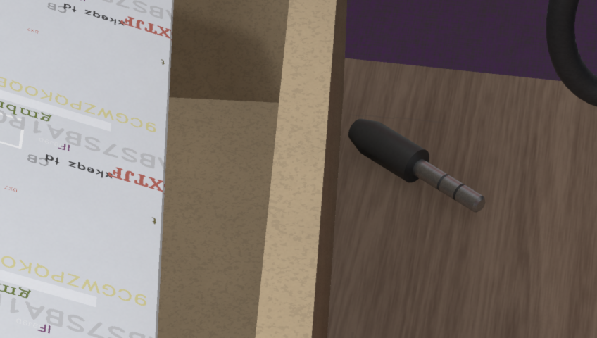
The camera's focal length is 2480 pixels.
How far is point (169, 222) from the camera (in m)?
0.840
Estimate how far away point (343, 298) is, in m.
0.816
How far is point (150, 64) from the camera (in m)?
0.691
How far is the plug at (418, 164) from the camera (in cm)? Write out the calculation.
Actual size ≈ 1.3 cm
Edges: (407, 182), (426, 151)
Size in the image = sqrt((426 - 407)^2 + (182 - 151)^2) = 36 px
Distance from the camera = focal length * actual size / size in the image = 2480 * 1.3 / 36 = 89.6 cm
